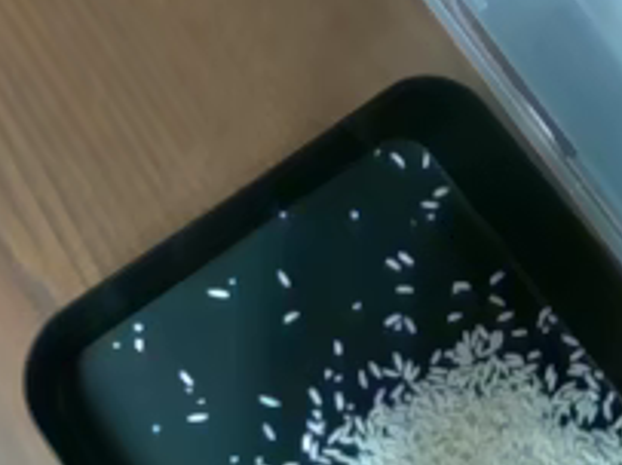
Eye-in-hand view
Quick one: depth of the surface at (268, 234)? (in m) -> 0.367 metres
If you stretched a string from the surface at (565, 383) straight to the surface at (280, 463), how long would it be? (in m) -> 0.109 metres
The surface at (562, 390) is how far from the camera? (in m) -> 0.377 metres
Where along the depth axis is the surface at (565, 383), counting from the camera? (in m) -> 0.378 metres
